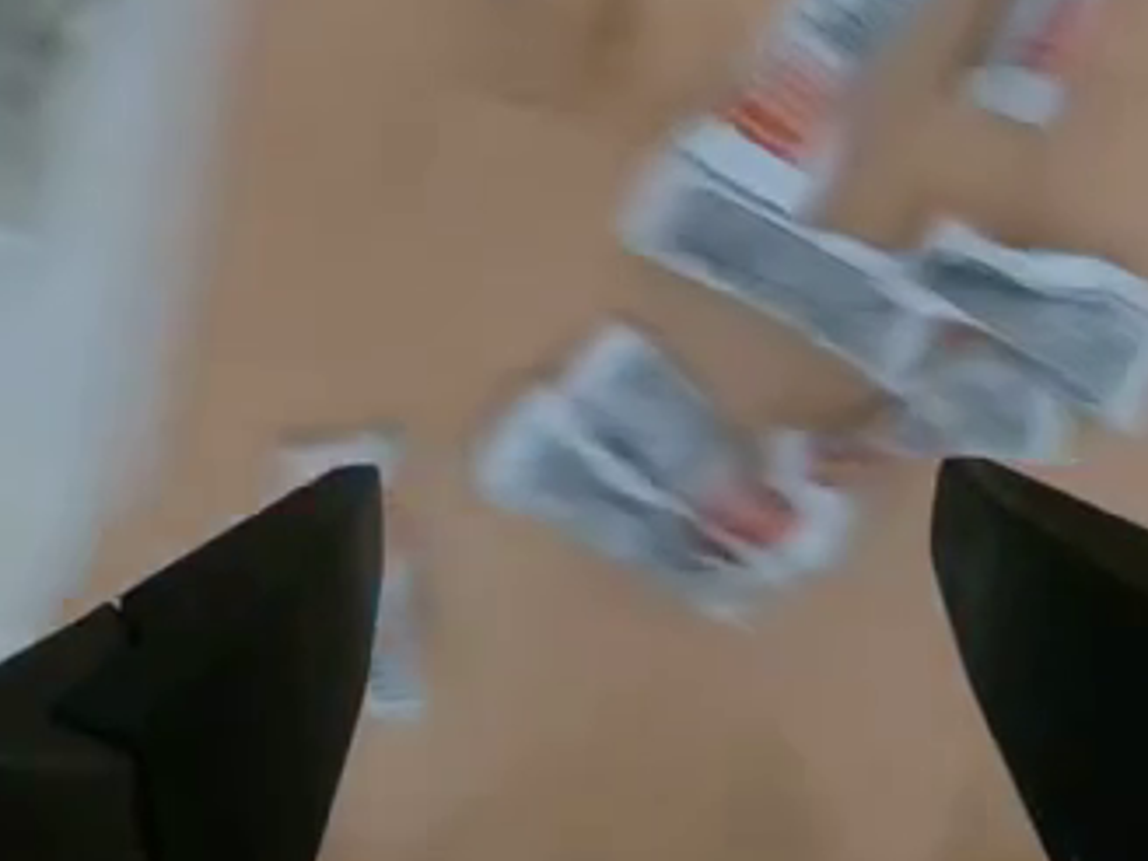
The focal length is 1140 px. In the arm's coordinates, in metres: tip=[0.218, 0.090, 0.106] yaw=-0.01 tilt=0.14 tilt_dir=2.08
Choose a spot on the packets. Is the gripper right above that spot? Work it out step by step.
Packets: pixel (855, 288)
Where the gripper would land: (642, 273)
Offset right in the picture ~ 0.040 m
Offset up in the picture ~ -0.003 m
Picture right, in the arm's axes = (cos(yaw), sin(yaw)) = (cos(-0.01), sin(-0.01)) = (1.000, -0.010)
Picture up, in the arm's axes = (-sin(yaw), cos(yaw)) = (0.010, 1.000)
Move = offset right * picture right + offset up * picture up = 0.040 * (1.000, -0.010) + (-0.003) * (0.010, 1.000) = (0.040, -0.003) m
Goal = tip + move = (0.218, 0.090) + (0.040, -0.003) = (0.258, 0.087) m
Length of the move = sqrt(0.040**2 + (-0.003)**2) = 0.040 m
Lined up (within 0.02 m)? 0.040 >= 0.02, so no
